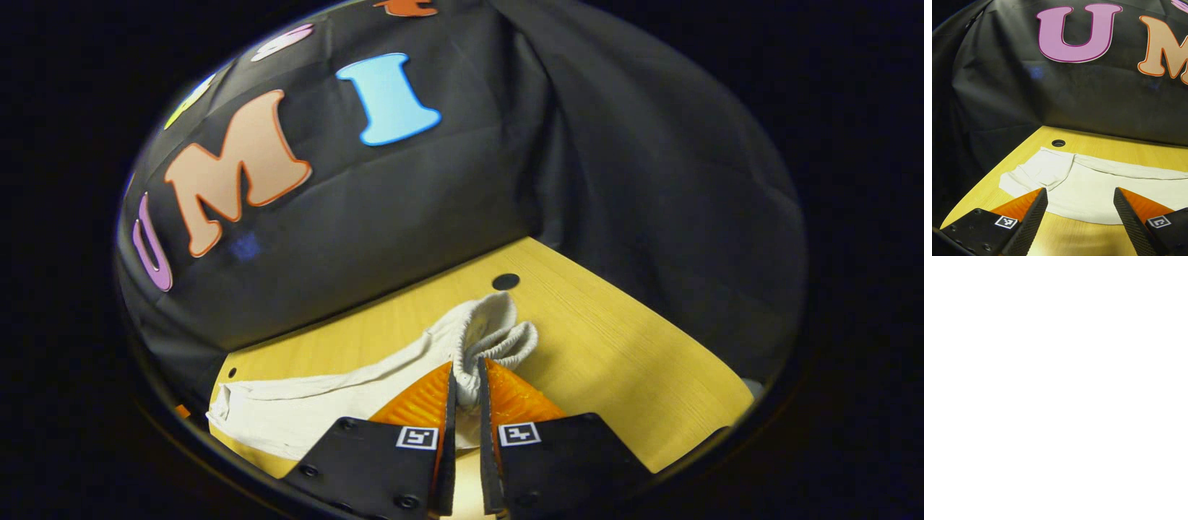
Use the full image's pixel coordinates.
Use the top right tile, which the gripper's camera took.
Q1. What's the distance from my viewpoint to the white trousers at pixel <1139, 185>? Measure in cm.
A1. It's roughly 29 centimeters from the lens.

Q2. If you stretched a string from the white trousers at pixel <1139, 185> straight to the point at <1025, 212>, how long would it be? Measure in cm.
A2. They're about 34 centimeters apart.

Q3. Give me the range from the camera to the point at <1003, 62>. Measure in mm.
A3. I'd estimate 478 millimeters.

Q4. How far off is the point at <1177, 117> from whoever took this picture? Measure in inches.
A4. Approximately 15 inches.

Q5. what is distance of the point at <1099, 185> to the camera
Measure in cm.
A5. I'd estimate 31 centimeters.

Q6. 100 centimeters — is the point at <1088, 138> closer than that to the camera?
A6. yes

